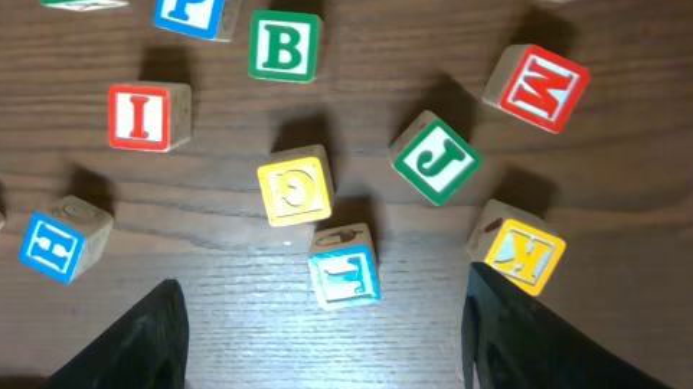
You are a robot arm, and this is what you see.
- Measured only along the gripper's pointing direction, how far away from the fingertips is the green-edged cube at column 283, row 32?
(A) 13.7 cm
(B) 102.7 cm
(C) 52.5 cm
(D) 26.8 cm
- (A)
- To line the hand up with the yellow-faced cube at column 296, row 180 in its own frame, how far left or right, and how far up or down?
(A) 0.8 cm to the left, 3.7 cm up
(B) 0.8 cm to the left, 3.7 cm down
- (B)
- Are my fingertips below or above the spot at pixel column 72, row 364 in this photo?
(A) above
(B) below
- (A)
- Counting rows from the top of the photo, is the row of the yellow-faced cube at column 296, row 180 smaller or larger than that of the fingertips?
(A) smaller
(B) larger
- (A)
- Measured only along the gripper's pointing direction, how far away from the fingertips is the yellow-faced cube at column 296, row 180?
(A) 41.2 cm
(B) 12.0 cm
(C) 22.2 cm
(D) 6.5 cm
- (B)
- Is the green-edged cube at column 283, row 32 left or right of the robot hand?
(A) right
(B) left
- (B)
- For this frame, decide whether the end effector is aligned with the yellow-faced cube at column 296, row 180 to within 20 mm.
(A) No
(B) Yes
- (A)
